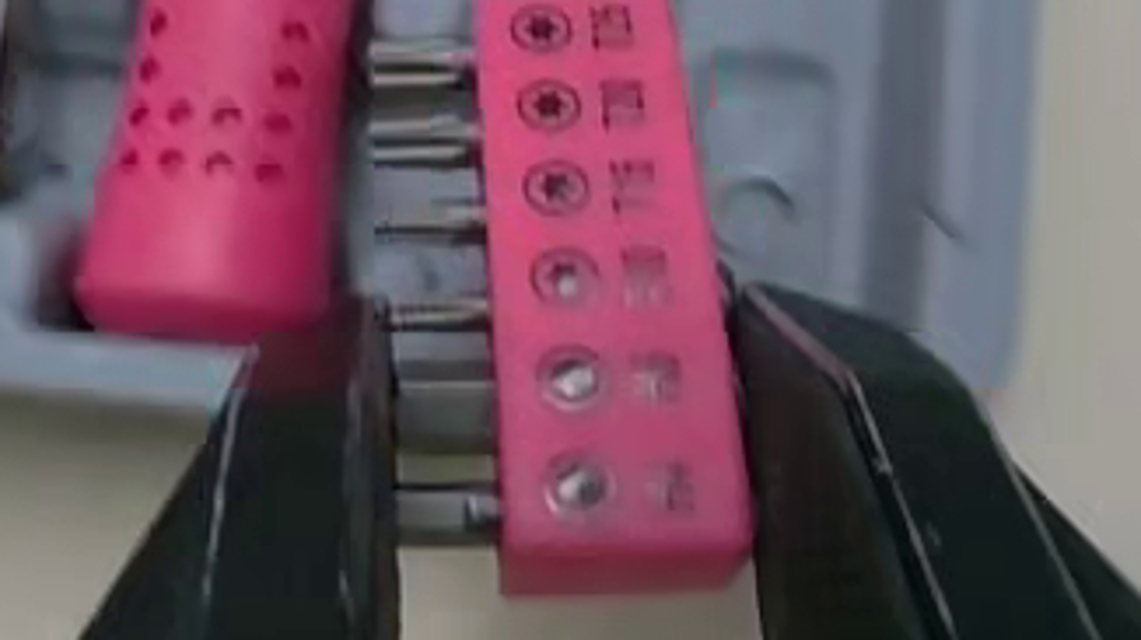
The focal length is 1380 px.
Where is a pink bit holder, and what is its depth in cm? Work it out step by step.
Position in the image: (575, 138)
Edges: (489, 297), (720, 284)
Size in the image = sqrt((720 - 489)**2 + (297 - 284)**2) = 231 px
Actual size ~ 1.7 cm
Distance from the camera = focal length * actual size / size in the image = 1380 * 1.7 / 231 = 10.2 cm
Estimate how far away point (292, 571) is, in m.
0.066
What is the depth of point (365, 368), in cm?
8.1
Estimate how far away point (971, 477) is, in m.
0.068
